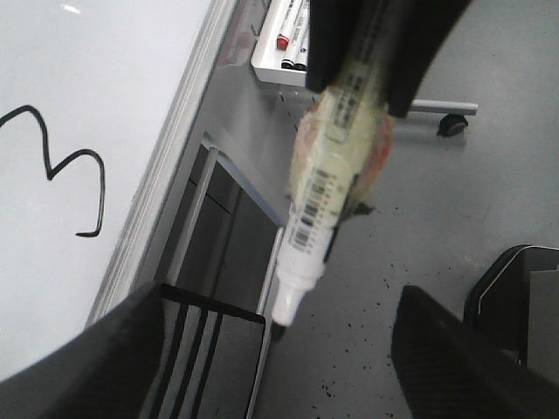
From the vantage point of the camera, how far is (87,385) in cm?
7.2

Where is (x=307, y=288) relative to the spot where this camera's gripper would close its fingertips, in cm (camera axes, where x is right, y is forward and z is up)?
(0.8, 0.8, 0.5)

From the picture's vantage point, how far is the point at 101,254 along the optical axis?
0.264 m

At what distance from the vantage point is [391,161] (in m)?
1.158

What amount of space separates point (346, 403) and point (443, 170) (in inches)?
23.94

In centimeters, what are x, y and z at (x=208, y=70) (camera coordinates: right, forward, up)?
(-5.3, 31.7, 8.9)

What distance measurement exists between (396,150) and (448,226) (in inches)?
9.64

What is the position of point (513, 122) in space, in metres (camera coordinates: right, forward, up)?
(0.594, 1.108, 0.177)

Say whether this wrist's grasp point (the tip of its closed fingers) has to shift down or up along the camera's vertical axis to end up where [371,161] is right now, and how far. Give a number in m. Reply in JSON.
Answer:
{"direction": "up", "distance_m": 0.042}

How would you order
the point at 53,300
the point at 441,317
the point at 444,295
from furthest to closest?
the point at 444,295 → the point at 53,300 → the point at 441,317

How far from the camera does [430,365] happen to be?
0.307 feet

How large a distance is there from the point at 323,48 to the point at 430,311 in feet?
0.216

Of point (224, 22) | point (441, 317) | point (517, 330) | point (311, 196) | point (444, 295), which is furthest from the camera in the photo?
point (444, 295)

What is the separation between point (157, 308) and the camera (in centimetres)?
10.7

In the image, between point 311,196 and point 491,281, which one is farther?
point 491,281

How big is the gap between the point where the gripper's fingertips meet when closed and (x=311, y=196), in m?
0.033

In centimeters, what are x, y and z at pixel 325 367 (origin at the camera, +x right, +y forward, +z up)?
(10.4, 99.8, -40.3)

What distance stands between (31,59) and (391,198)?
976mm

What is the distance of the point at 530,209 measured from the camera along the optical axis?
3.331ft

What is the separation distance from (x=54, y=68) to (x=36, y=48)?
14mm

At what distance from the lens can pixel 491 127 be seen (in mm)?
1120

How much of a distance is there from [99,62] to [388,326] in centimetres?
90.3

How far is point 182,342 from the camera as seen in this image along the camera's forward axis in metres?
0.402

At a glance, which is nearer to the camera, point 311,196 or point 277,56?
point 311,196

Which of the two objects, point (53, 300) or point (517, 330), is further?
point (517, 330)

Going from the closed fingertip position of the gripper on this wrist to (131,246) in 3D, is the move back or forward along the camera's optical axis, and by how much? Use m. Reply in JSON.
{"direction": "forward", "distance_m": 0.158}

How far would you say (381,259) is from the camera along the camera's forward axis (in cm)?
106.2
